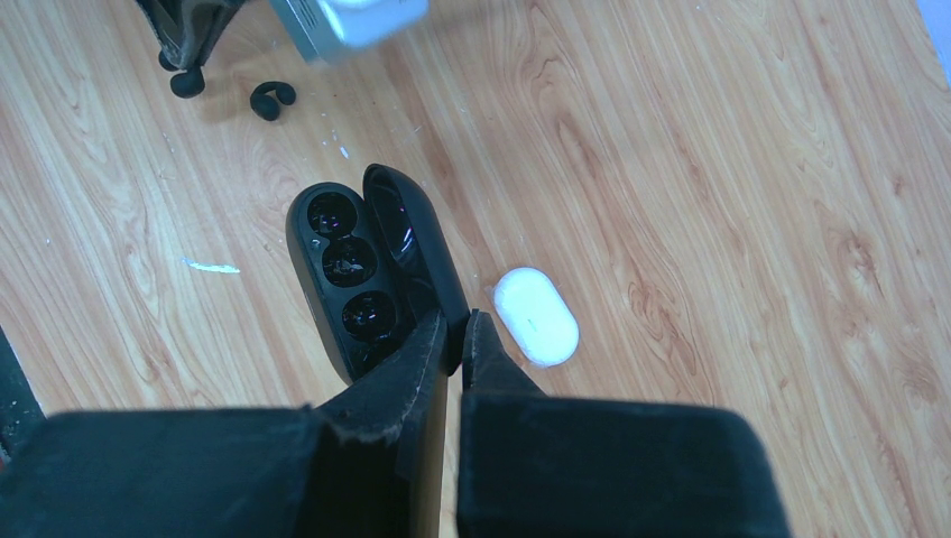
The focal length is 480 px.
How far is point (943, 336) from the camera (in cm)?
39.6
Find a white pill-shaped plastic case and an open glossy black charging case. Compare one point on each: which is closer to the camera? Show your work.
White pill-shaped plastic case: at (536, 316), depth ≈ 30.3 cm
Open glossy black charging case: at (348, 275), depth ≈ 14.0 cm
Depths: 14.0 < 30.3
Closer to the camera: open glossy black charging case
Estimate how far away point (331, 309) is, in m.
0.14
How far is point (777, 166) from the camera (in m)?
0.37
